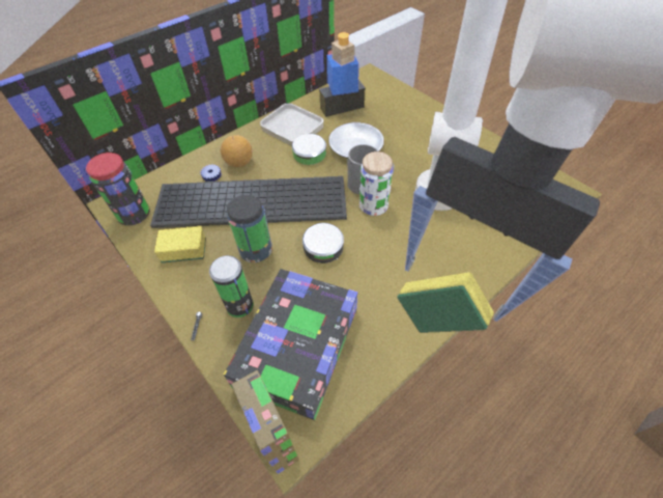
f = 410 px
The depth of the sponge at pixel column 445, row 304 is 0.468 m.
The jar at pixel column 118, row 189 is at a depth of 0.836 m.
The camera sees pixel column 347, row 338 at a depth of 0.752 m.
